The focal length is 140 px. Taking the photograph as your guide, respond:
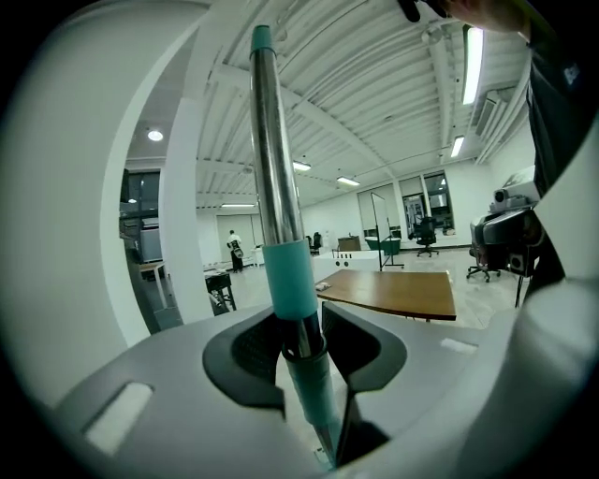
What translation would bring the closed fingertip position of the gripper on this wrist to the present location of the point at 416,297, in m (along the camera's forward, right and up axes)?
(0.538, 0.657, -0.311)

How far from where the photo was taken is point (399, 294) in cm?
73.9

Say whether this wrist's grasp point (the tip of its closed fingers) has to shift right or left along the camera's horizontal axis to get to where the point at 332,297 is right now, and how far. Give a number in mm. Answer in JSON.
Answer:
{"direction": "right", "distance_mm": 201}

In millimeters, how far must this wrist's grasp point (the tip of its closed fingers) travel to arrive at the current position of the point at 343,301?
849

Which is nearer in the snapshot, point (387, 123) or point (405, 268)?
point (387, 123)

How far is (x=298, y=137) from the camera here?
7.281 feet

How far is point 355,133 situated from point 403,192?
129.44 inches

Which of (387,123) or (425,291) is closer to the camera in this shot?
(425,291)

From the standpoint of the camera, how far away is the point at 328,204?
19.016 feet

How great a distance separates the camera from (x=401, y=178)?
4.155 m

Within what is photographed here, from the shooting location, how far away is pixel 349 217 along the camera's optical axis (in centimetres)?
537.7

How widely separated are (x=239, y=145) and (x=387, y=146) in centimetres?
311.7

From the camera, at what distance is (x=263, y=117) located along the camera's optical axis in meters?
0.066

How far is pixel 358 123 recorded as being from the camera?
1.912 m

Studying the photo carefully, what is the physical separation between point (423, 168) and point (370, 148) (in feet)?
8.886

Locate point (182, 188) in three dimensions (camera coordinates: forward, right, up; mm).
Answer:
(832, -887, 343)

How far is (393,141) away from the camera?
7.928 feet

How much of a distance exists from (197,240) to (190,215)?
195 millimetres

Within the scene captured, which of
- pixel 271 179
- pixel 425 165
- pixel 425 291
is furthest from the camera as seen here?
pixel 425 165

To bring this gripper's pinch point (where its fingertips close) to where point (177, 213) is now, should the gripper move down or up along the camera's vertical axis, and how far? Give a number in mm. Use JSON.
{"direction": "up", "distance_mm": 203}

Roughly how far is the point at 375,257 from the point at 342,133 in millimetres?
2227

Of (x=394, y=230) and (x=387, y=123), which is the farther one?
(x=394, y=230)

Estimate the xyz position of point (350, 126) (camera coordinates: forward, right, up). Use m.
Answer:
(2.004, 0.839, 1.860)

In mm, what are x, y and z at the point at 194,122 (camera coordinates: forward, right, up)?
(863, -955, 1003)

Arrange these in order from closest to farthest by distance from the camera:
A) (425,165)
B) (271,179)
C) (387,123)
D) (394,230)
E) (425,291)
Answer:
(271,179) < (425,291) < (387,123) < (425,165) < (394,230)

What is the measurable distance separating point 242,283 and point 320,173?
3933 millimetres

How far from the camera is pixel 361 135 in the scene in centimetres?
224.7
